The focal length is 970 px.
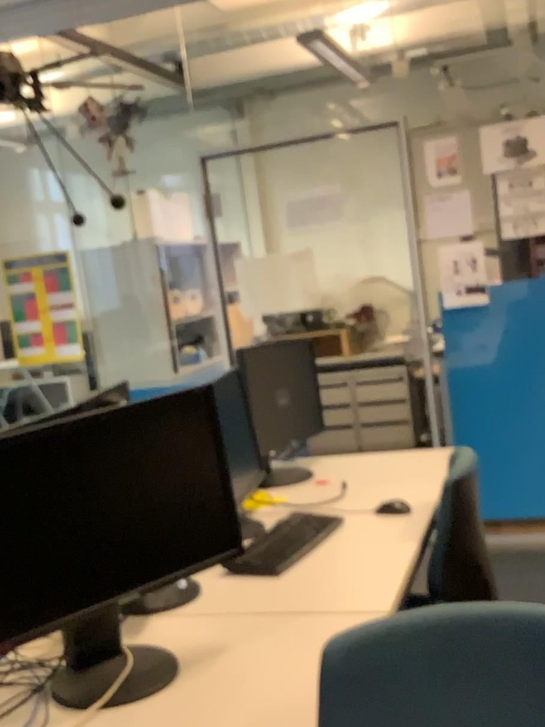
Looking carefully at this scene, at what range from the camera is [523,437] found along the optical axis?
4.70 m

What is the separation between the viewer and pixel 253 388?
3.23 m

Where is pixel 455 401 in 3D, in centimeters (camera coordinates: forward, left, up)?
(480, -91, -19)

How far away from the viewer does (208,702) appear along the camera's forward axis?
5.55ft

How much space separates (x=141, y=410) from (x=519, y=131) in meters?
3.20

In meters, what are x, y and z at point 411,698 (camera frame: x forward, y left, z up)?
(1.35, -0.19, -0.47)

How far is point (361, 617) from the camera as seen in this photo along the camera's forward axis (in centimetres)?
203

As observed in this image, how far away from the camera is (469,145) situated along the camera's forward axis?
4555 mm

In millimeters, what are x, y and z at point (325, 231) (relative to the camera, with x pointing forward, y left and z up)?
(4777, -260, 648)

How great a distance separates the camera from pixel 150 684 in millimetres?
1787

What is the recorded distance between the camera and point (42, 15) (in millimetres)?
4755

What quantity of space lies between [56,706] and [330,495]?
1.35 metres

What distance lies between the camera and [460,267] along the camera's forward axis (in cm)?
466

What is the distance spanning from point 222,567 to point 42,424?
779 millimetres

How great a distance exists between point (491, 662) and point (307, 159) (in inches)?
146

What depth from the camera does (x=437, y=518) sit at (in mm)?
2477
